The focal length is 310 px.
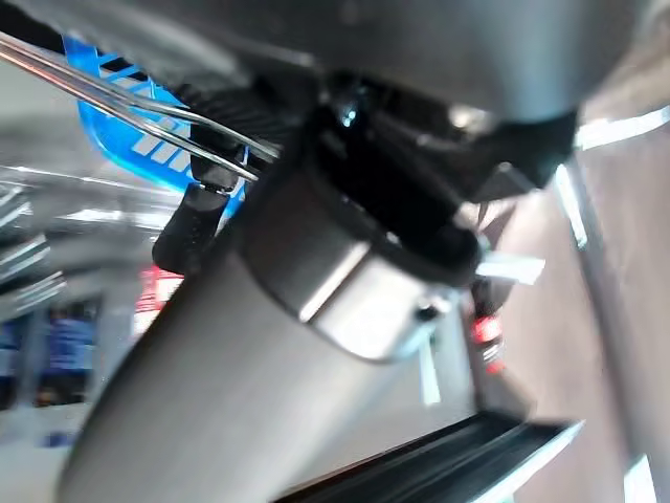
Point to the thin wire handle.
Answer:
(106, 95)

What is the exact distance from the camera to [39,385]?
1.359ft

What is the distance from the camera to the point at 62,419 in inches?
16.82

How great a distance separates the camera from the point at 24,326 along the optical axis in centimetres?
41.1

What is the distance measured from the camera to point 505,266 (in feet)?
2.51

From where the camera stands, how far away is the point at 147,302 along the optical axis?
1.048ft

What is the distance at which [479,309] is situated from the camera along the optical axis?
75.4 cm
